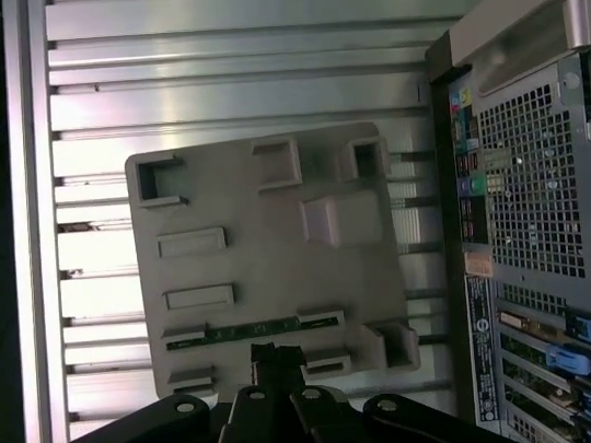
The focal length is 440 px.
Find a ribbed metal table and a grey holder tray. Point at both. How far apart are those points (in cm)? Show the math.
Ribbed metal table: pixel (230, 28), depth ≈ 37.6 cm
Grey holder tray: pixel (262, 259), depth ≈ 36.0 cm
Offset in the image plane ≈ 20.0 cm
Depth offset = 37.6 - 36.0 = 1.6 cm
Distance = sqrt(offset in the image plane^2 + depth offset^2) = sqrt(20.0^2 + 1.6^2) = 20.1 cm
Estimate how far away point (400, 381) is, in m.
0.368
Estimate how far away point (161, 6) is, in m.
0.376
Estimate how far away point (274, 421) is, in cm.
10.3
